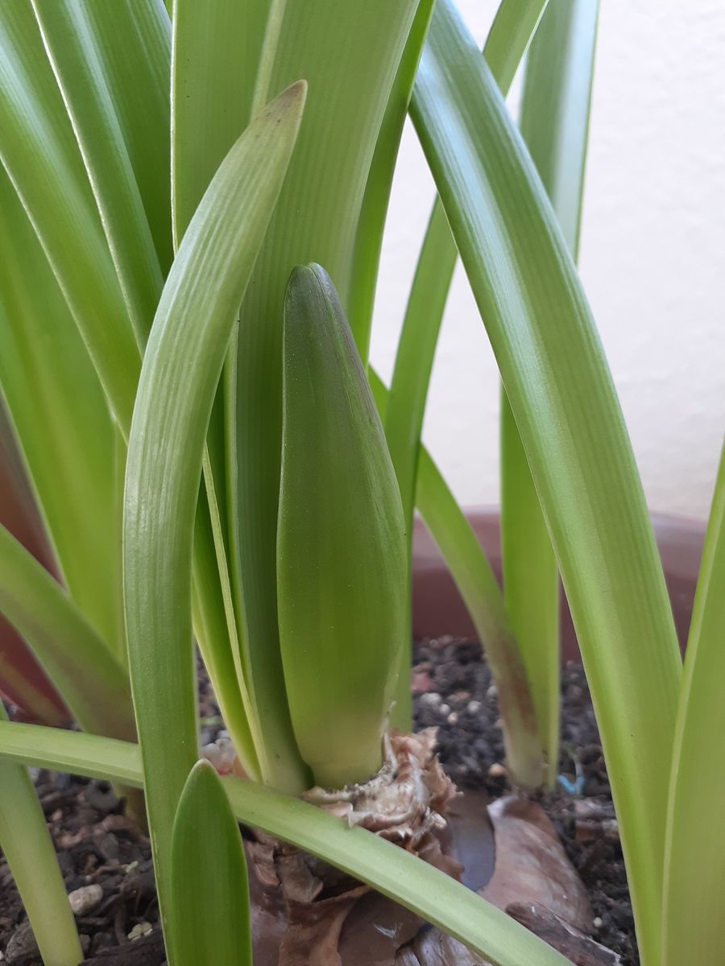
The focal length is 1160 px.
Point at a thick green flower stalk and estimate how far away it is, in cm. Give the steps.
Position in the image: (334, 544)
Opposite edges: (315, 266), (350, 779)
Span in pixels = √((350 - 315)² + (779 - 266)²) = 514 px
Actual span ≈ 11.6 cm
Depth = focal length × actual span / span in pixels = 1160 × 11.6 / 514 = 26.2 cm
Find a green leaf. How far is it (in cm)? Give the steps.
Position in the image: (182, 452)
Opposite edges: (164, 922), (292, 87)
Span in pixels = √((292 - 164)² + (922 - 87)²) = 845 px
Actual span ≈ 16.2 cm
Depth = focal length × actual span / span in pixels = 1160 × 16.2 / 845 = 22.2 cm
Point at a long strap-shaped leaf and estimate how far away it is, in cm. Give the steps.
Position in the image: (561, 433)
Opposite edges: (445, 0), (656, 960)
Span in pixels = √((656 - 445)² + (960 - 0)²) = 983 px
Actual span ≈ 22.0 cm
Depth = focal length × actual span / span in pixels = 1160 × 22.0 / 983 = 26.0 cm
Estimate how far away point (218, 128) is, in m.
0.246
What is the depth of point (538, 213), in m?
0.271
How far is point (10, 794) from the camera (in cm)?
29.2
